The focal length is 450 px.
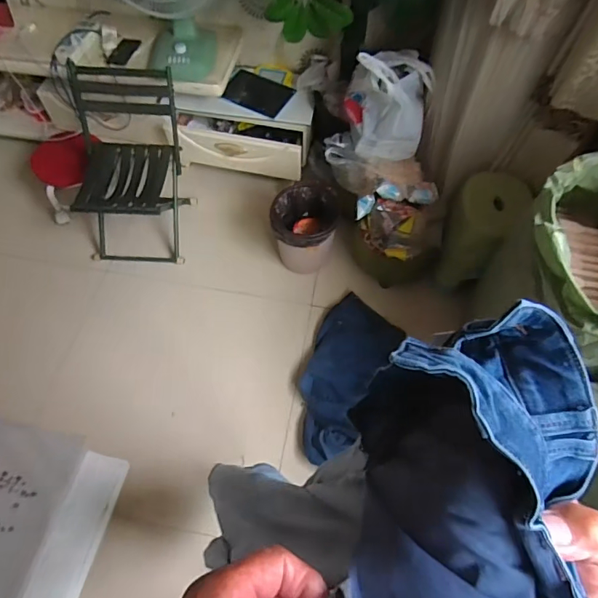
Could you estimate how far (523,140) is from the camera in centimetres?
141.3

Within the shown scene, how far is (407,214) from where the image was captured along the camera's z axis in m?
1.53

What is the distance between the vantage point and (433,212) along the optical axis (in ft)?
5.45

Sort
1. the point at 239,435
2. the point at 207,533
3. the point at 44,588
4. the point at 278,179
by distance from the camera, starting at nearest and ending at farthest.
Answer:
the point at 44,588 < the point at 207,533 < the point at 239,435 < the point at 278,179

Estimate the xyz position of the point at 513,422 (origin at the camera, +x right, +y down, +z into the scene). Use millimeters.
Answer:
(117, 67, 245)

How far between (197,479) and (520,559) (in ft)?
4.23

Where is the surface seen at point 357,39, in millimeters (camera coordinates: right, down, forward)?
(214, -947, 1644)

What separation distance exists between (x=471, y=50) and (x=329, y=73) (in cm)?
65.4

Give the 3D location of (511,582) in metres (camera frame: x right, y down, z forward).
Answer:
(0.114, 0.152, 0.242)

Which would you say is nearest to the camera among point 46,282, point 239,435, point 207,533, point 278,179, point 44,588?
point 44,588

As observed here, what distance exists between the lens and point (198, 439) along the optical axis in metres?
1.46

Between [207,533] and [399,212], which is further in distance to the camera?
[399,212]

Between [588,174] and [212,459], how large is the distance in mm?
1298

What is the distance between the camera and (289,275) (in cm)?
183.7

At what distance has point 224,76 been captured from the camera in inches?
70.76

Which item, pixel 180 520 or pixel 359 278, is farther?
pixel 359 278

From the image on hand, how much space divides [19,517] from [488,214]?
1.58m

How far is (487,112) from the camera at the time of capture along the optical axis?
1395 millimetres

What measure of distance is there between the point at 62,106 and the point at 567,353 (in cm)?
214.1

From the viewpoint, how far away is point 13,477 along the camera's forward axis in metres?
1.01

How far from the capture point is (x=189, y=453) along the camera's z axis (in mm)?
1447

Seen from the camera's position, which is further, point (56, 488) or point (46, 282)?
point (46, 282)

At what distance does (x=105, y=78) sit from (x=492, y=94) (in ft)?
4.44
